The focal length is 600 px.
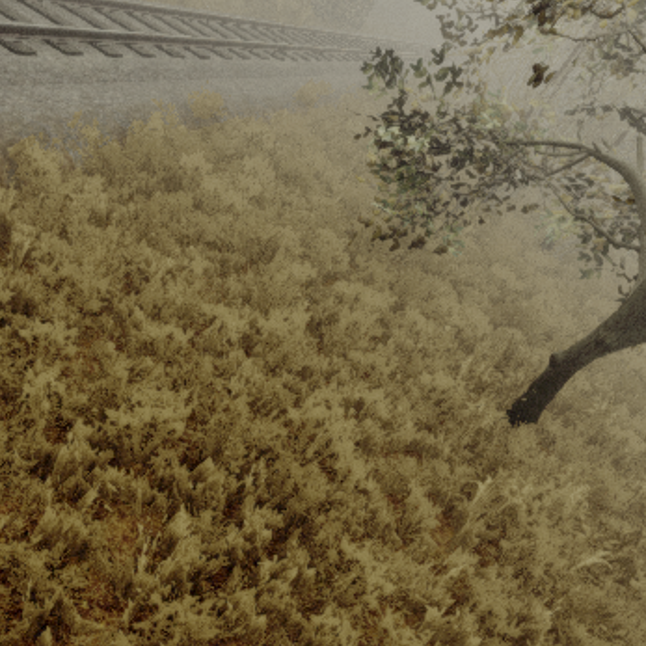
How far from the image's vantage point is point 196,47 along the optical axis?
13656mm

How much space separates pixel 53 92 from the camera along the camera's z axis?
8694 millimetres

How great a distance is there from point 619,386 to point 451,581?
609 centimetres

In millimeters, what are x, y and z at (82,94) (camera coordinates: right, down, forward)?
(-3631, -3403, 9142)

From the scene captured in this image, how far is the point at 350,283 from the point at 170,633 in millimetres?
5622

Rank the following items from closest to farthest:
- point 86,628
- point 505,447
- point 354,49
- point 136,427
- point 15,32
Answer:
point 86,628 → point 136,427 → point 505,447 → point 15,32 → point 354,49

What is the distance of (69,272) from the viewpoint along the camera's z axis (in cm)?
539

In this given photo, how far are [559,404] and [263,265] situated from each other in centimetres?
478

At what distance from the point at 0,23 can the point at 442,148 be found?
6.57 m

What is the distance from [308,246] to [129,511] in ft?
18.4

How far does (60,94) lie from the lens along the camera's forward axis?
8.76 metres

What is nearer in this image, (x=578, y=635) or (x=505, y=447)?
(x=578, y=635)

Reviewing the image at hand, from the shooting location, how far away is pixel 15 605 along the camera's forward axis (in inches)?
136

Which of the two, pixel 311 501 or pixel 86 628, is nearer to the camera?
pixel 86 628

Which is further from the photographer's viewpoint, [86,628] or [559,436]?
[559,436]

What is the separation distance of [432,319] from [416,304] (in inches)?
15.7

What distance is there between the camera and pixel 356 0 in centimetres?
2971

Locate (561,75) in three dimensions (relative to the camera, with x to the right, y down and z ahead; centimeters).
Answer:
(548, -565, 1463)

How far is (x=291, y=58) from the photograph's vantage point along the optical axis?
17.8 meters

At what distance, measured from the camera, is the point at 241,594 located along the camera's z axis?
150 inches

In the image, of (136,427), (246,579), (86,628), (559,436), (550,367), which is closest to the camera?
(86,628)

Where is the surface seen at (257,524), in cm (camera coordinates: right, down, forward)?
(-51, 156, 445)
